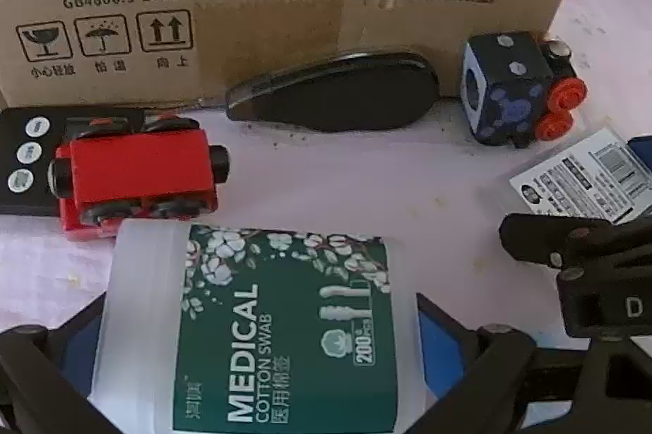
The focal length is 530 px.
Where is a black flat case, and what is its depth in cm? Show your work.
Position in the image: (333, 91)
Edge pixels: (225, 98), (439, 88)
Size in pixels = √((439 - 225)² + (98 - 88)²) = 214 px
Real size ≈ 8.6 cm
Depth = focal length · real size / size in pixels = 530 · 8.6 / 214 = 21.3 cm
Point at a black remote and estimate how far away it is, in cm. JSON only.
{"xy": [15, 161], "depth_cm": 19.3}
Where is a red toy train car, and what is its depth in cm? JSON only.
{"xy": [136, 183], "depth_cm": 14.5}
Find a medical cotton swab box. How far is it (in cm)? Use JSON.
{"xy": [263, 329], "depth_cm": 12.2}
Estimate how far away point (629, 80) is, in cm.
25.2
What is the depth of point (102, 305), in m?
0.125
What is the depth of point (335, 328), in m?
0.123
